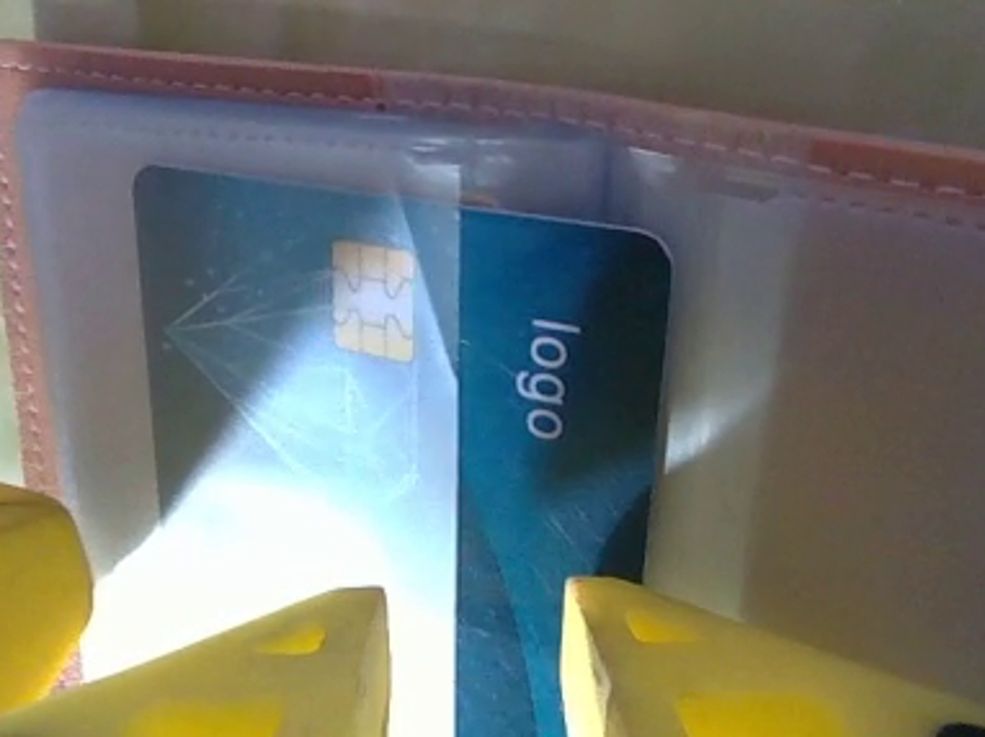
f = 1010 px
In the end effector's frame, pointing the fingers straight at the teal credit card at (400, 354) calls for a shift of 7 millimetres left and 21 millimetres up.
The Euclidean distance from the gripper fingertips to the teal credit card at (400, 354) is 27 millimetres.
